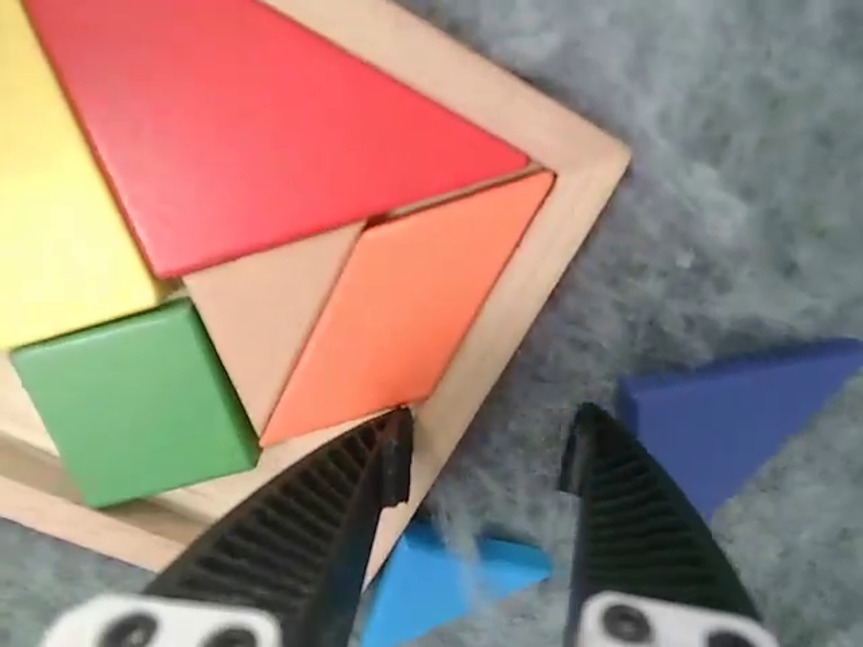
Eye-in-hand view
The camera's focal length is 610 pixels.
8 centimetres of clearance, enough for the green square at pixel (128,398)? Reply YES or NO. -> YES
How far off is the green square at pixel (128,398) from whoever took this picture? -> 12.0 centimetres
